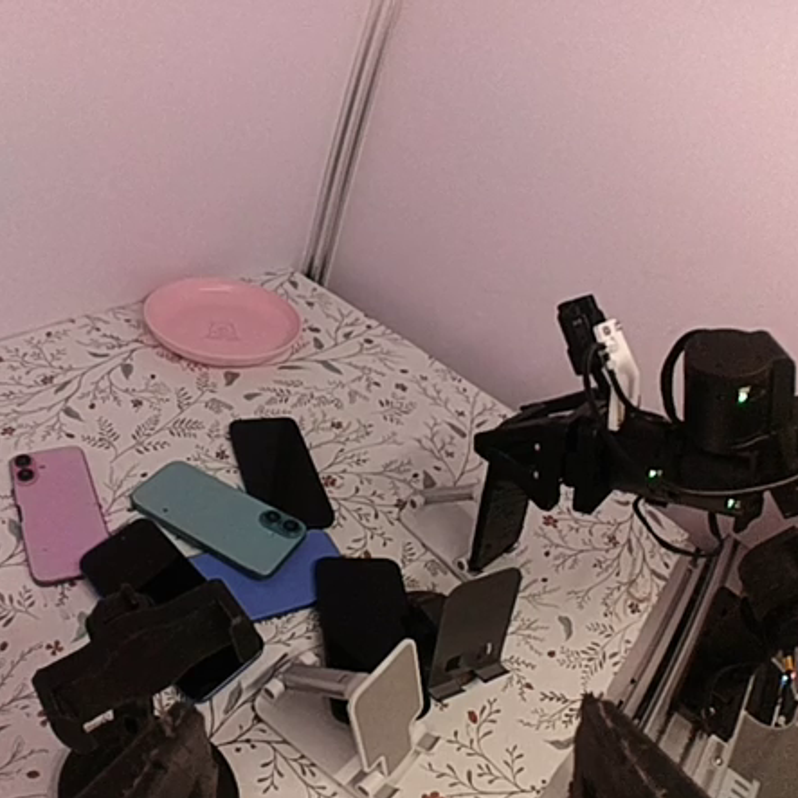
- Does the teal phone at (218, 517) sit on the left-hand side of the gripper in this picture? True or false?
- true
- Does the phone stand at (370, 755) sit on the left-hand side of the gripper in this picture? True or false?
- true
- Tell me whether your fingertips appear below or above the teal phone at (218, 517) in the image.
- The fingertips appear below the teal phone at (218, 517) in the image.
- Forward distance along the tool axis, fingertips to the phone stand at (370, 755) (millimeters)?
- Still 148 mm.
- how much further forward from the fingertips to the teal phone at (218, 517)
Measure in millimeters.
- 348 mm forward.
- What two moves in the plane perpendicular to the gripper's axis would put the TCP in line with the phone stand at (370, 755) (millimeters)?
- Shift 13 mm left and 229 mm down.
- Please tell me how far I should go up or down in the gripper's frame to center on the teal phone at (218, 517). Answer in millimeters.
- The gripper should go 194 mm down.
